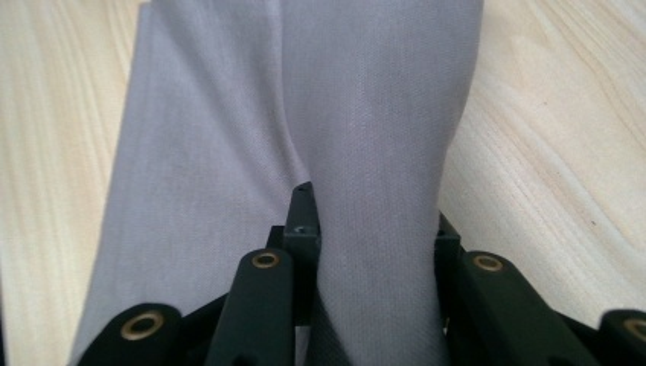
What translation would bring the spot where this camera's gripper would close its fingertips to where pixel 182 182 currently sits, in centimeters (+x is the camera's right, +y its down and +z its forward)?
(-6.7, -0.7, 2.5)

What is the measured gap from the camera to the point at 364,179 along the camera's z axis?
0.078 m

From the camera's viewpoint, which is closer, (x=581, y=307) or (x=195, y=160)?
(x=581, y=307)

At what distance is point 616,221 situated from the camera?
0.116 metres

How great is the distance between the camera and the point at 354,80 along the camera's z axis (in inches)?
3.44

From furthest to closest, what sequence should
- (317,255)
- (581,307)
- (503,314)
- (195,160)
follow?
(195,160) → (581,307) → (317,255) → (503,314)

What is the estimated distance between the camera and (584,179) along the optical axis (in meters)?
0.123

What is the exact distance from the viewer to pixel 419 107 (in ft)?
0.276

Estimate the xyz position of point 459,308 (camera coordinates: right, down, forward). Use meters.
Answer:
(0.028, 0.026, 0.067)

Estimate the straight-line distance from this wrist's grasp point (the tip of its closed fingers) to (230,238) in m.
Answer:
0.050

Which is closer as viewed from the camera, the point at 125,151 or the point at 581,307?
the point at 581,307

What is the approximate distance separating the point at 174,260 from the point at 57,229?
0.068 meters

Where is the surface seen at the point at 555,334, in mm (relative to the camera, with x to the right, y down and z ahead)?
(35, 23, 50)

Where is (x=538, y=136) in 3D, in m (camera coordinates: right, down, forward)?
(0.085, -0.018, 0.130)

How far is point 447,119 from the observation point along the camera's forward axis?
3.34 inches

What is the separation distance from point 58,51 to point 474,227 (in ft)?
0.758

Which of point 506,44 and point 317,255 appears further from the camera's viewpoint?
point 506,44

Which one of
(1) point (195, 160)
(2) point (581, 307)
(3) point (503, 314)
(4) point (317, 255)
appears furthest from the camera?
(1) point (195, 160)

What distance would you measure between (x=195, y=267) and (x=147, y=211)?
0.107ft

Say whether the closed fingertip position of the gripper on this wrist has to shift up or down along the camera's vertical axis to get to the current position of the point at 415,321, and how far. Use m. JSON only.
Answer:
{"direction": "down", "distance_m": 0.022}

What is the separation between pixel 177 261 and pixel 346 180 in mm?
81

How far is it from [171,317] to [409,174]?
0.057 meters

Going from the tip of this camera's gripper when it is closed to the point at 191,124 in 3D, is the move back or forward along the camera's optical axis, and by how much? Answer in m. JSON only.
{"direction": "forward", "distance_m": 0.037}

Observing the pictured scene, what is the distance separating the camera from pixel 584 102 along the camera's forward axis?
0.131m

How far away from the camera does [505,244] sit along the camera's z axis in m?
0.119

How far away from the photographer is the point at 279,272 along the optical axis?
0.068 m
